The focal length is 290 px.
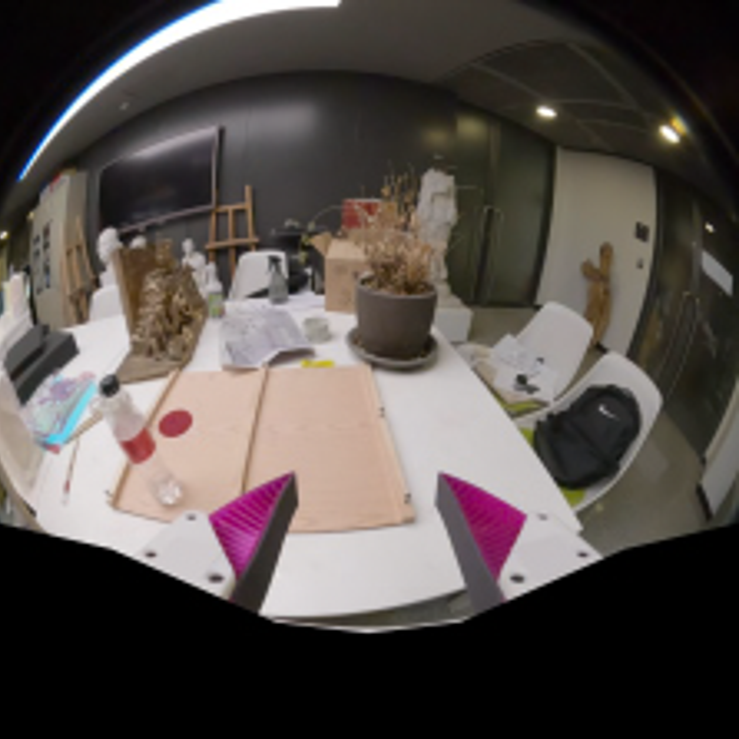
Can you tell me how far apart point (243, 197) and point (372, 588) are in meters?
2.782

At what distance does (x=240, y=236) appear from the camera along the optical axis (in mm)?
2245

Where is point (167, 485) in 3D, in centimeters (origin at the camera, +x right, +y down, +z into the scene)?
(-32.7, 18.7, 35.3)

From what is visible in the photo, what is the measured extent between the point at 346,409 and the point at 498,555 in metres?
0.564

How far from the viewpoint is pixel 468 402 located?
0.676 m

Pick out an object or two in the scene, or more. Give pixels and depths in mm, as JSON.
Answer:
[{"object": "red mat", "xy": [187, 439], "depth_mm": 505}, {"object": "tan mat", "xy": [329, 439], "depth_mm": 552}, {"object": "potted plant", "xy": [396, 299], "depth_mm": 685}, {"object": "bottle", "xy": [127, 422], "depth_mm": 281}, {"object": "tabletop", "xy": [495, 449], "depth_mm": 546}]

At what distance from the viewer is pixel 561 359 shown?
1202 mm

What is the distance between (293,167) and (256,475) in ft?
8.469

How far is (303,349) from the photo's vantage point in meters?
0.838

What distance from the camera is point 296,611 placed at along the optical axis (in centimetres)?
26.8

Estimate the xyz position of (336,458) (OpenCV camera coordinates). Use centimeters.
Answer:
(-6.0, 16.3, 50.9)

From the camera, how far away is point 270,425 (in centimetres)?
56.7

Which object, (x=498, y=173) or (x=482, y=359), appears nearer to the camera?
(x=482, y=359)

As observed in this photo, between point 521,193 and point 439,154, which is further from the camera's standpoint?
point 521,193

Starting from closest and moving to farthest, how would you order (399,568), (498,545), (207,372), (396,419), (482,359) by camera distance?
(498,545)
(399,568)
(396,419)
(207,372)
(482,359)

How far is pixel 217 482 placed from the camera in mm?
432

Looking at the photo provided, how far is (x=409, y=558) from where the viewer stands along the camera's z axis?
13.89 inches

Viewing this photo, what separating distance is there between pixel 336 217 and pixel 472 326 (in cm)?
180.2
